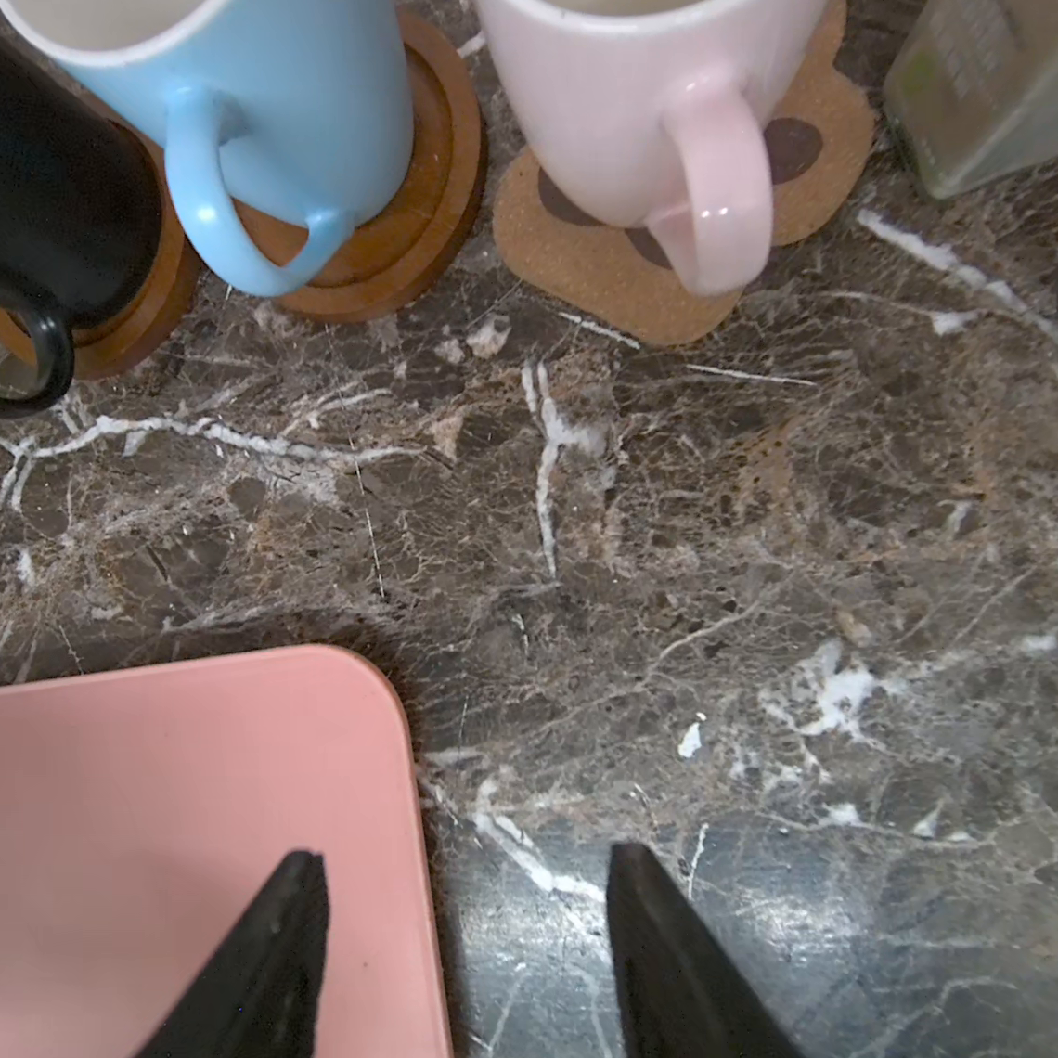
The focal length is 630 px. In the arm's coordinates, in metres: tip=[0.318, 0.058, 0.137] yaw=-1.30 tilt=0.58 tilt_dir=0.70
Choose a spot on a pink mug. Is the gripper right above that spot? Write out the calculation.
Pink mug: pixel (645, 69)
Where the gripper would land: (557, 703)
Offset right in the picture ≈ 0.029 m
Offset up in the picture ≈ 0.132 m
Picture right, in the arm's axes = (cos(yaw), sin(yaw)) = (cos(-1.30), sin(-1.30)) = (0.267, -0.964)
Picture up, in the arm's axes = (-sin(yaw), cos(yaw)) = (0.964, 0.267)
Move = offset right * picture right + offset up * picture up = 0.029 * (0.267, -0.964) + 0.132 * (0.964, 0.267) = (0.135, 0.007) m
Goal = tip + move = (0.318, 0.058) + (0.135, 0.007) = (0.453, 0.065) m
Length of the move = sqrt(0.135^2 + 0.007^2) = 0.135 m
Lined up (within 0.02 m)? 0.135 >= 0.02, so no
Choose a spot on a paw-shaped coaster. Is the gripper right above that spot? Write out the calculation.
Paw-shaped coaster: pixel (595, 265)
Where the gripper would land: (557, 703)
Offset right in the picture ≈ 0.015 m
Offset up in the picture ≈ 0.139 m
Picture right, in the arm's axes = (cos(yaw), sin(yaw)) = (cos(-1.30), sin(-1.30)) = (0.267, -0.964)
Picture up, in the arm's axes = (-sin(yaw), cos(yaw)) = (0.964, 0.267)
Move = offset right * picture right + offset up * picture up = 0.015 * (0.267, -0.964) + 0.139 * (0.964, 0.267) = (0.138, 0.023) m
Goal = tip + move = (0.318, 0.058) + (0.138, 0.023) = (0.456, 0.081) m
Length of the move = sqrt(0.138^2 + 0.023^2) = 0.140 m
Lined up (within 0.02 m)? 0.140 >= 0.02, so no
